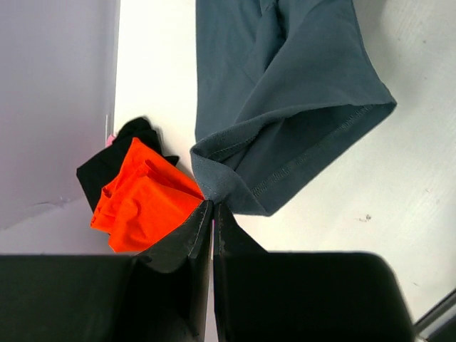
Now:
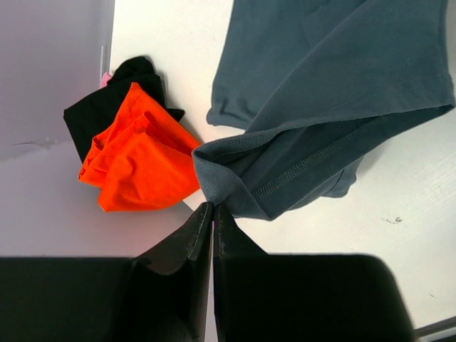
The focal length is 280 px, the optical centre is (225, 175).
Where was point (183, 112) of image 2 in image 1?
[178, 157]
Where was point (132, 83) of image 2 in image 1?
[133, 138]
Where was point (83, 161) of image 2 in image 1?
[93, 210]
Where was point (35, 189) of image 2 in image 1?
[52, 241]
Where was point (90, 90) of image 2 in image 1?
[97, 150]
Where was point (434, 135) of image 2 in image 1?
[373, 140]
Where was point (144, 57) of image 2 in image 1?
[142, 117]
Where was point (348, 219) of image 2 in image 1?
[329, 226]
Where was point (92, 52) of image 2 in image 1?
[99, 120]
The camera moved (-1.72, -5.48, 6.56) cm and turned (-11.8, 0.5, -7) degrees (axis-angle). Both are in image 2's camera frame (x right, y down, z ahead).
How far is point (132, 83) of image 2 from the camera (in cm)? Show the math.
Same point in image 1: (133, 138)
Lens distortion: small
Corrected for the turn = (133, 138) rotated by (11.8, -0.5, 7) degrees = (134, 65)
Parallax in y = 65 - 83 = -18 px
Pixels from centre = 65 - 175 = -110 px
Depth = (focal length * move down - pixels from centre * move ahead) / parallax = (280 * (-5.48) - (-110) * 6.56) / (-18) = (-1534.4 - (-721.6)) / (-18) = -812.8 / (-18) = 45.2 cm
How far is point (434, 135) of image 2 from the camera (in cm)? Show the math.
Same point in image 1: (373, 140)
Lens distortion: small
Corrected for the turn = (373, 140) rotated by (11.8, -0.5, 7) degrees = (383, 99)
Parallax in x = 383 - 434 = -51 px
Pixels from centre = 383 - 225 = 158 px
Depth = (focal length * move right - pixels from centre * move ahead) / parallax = (280 * (-1.72) - 158 * 6.56) / (-51) = (-481.6 - 1036.48) / (-51) = -1518.08 / (-51) = 29.8 cm
